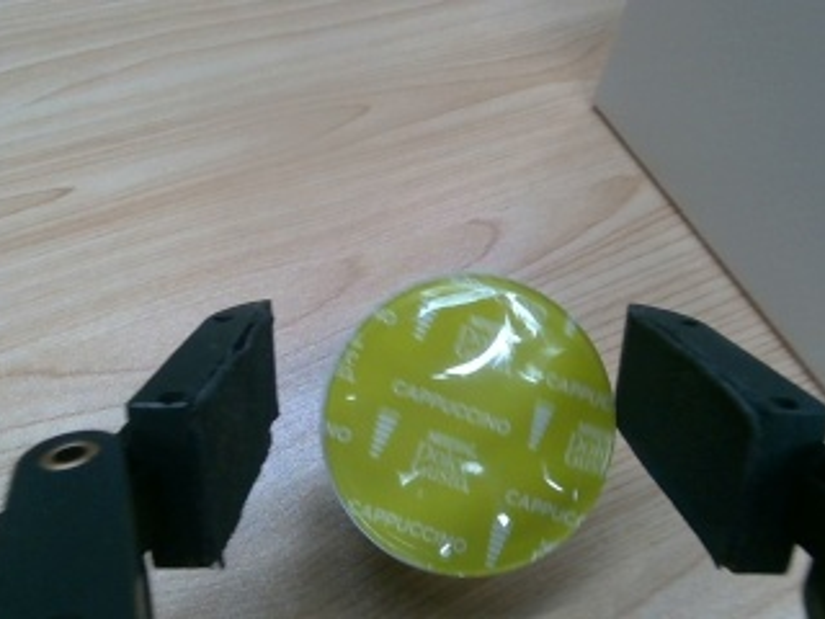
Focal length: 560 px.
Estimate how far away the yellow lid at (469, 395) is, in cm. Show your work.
True size ≈ 5.0 cm
Edges: (469, 277), (469, 573)
Size in pixels = 573 - 277 = 296 px
Depth = focal length × true size / size in pixels = 560 × 5.0 / 296 = 9.5 cm
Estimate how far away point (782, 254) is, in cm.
13.7
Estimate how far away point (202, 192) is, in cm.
17.0
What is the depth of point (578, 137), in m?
0.18
